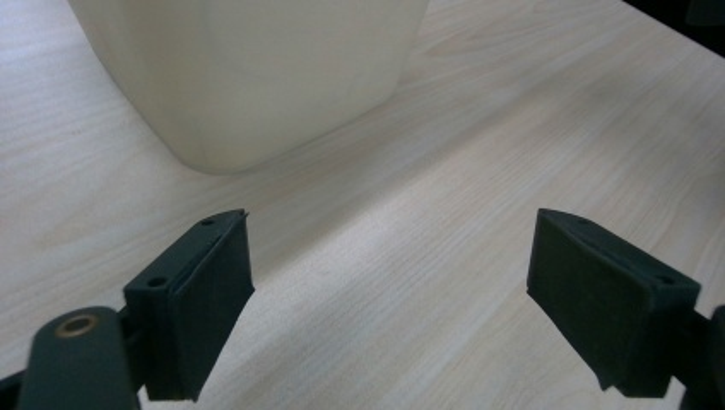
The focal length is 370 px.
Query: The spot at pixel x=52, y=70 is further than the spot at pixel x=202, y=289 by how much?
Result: 121 millimeters
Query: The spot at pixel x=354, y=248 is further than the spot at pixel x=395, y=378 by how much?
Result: 28 millimeters
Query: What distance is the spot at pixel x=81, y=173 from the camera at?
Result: 160 millimeters
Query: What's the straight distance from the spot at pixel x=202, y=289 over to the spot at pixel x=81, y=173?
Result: 132 millimeters
